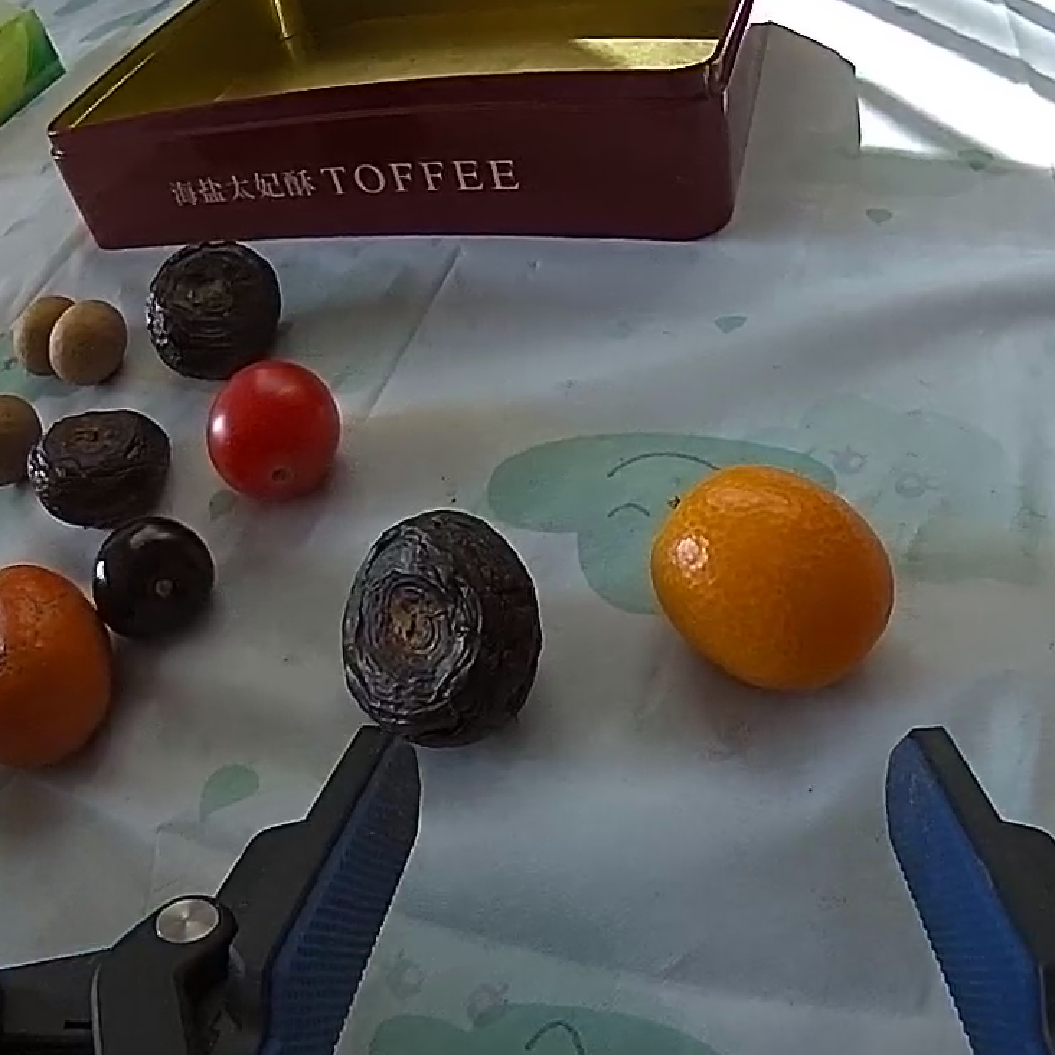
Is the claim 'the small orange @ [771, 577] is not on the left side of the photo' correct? yes
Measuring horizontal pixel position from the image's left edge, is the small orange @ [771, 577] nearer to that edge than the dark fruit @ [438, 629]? no
